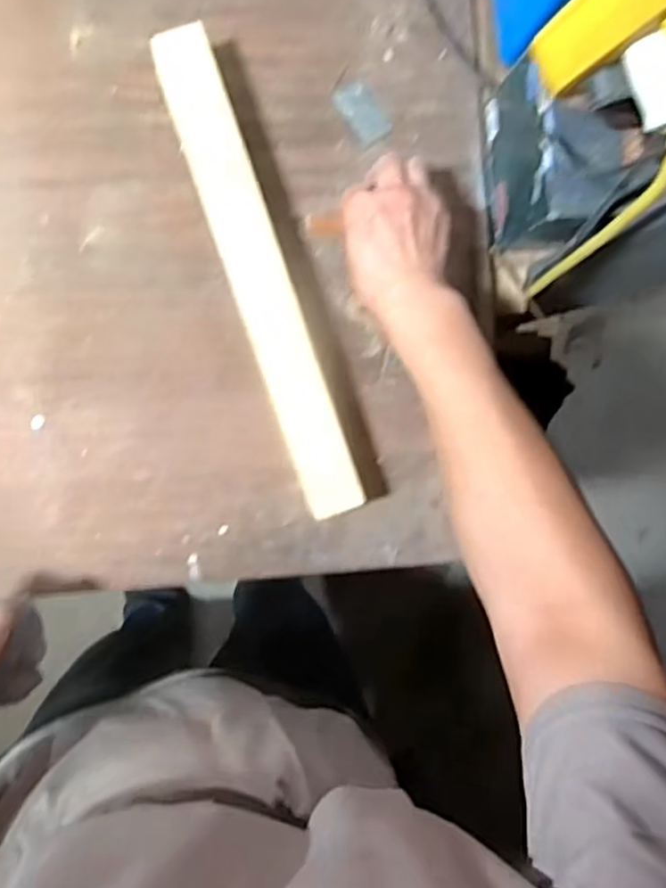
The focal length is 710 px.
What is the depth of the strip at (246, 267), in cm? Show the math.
Opposite edges: (173, 28), (341, 512)
Physical size ≈ 41.3 cm
Apparent size = √((341 − 173)² + (512 − 28)²) = 512 px
Distance from the camera = focal length × physical size / apparent size = 710 × 41.3 / 512 = 57.3 cm
